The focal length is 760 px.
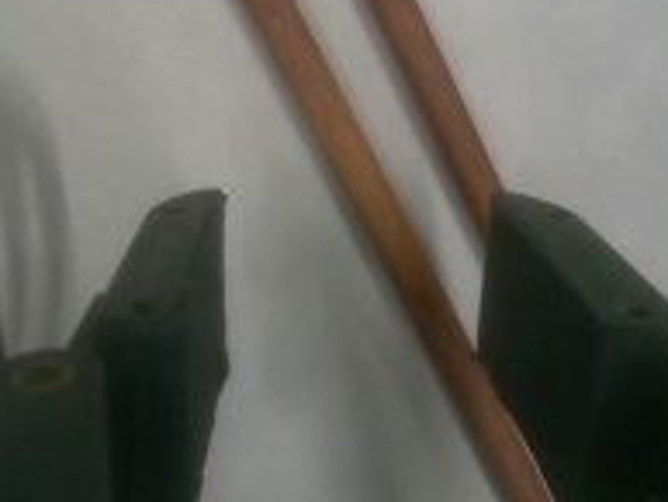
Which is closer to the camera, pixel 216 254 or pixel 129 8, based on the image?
pixel 216 254

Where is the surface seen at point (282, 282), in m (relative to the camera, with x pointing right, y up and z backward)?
(-0.009, -0.005, -0.125)

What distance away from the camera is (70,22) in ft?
0.387

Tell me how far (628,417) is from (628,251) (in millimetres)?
65

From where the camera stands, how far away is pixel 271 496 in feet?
0.417

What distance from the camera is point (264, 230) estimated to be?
12.4cm

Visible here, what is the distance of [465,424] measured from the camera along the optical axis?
13.0 cm

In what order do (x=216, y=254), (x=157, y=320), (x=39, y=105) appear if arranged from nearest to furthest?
(x=157, y=320), (x=216, y=254), (x=39, y=105)

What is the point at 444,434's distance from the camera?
0.130 metres

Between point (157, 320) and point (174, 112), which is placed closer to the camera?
point (157, 320)

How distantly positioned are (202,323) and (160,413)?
0.043 feet

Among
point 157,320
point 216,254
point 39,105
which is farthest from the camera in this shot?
point 39,105

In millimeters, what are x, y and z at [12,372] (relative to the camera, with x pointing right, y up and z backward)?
(-29, -11, -67)

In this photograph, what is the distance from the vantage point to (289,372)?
0.126m

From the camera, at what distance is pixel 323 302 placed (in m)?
0.126

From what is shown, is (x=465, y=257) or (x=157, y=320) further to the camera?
(x=465, y=257)

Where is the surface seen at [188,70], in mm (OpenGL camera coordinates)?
(-24, 30, -121)

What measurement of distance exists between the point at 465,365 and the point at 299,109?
5.1 cm

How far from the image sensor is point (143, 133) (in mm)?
121

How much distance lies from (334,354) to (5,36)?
0.246ft

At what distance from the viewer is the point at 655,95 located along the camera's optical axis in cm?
13.0

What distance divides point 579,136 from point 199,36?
6.6 cm

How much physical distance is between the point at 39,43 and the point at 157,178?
29mm
